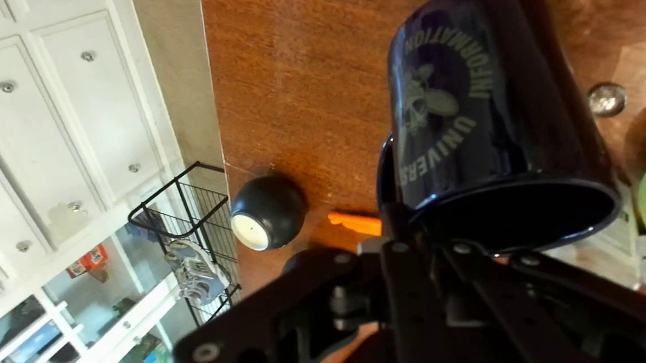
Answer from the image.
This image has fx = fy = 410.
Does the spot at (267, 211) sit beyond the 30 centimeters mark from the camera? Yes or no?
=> yes
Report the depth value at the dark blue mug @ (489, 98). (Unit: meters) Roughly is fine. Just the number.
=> 0.14
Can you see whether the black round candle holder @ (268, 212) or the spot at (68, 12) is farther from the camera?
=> spot at (68, 12)
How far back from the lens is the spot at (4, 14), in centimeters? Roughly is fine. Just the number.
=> 112
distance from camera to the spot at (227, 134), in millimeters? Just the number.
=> 393
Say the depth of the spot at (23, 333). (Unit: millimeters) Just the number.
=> 1389
